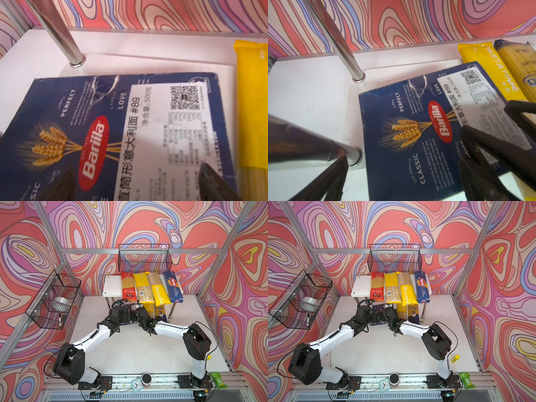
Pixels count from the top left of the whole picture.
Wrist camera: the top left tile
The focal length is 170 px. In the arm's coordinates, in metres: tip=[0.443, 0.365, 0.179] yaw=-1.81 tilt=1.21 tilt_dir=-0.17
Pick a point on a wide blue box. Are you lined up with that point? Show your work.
Wide blue box: at (85, 135)
Where the gripper would land if lowered straight down: (145, 188)
Offset right in the image: about -0.054 m
Offset up in the image: about 0.040 m
Image right, in the arm's axes = (cos(yaw), sin(yaw)) = (cos(-1.81), sin(-1.81)) = (-0.237, -0.972)
Image up, in the arm's axes = (-sin(yaw), cos(yaw)) = (0.972, -0.237)
Move = offset right * image right + offset up * image up = -0.054 * (-0.237, -0.972) + 0.040 * (0.972, -0.237) = (0.052, 0.043) m
Target = tip + move = (0.443, 0.365) + (0.052, 0.043) = (0.495, 0.408) m
Distance to move = sqrt(0.052^2 + 0.043^2) = 0.067 m
Lined up (within 0.02 m)? 0.067 >= 0.02, so no
